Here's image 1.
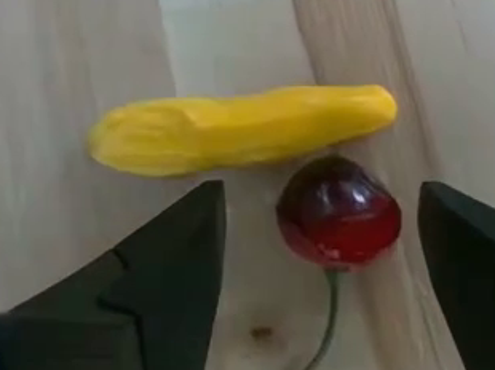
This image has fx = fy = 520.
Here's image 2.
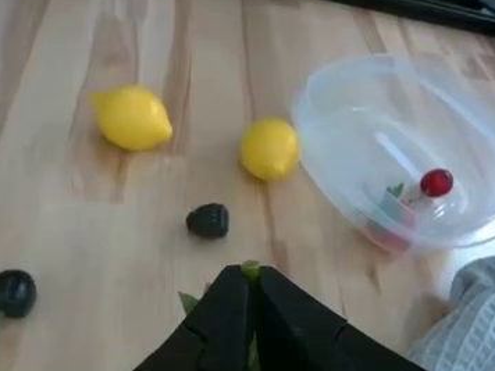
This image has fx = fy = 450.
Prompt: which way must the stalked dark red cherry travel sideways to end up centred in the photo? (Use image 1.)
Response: left

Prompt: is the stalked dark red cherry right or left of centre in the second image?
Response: left

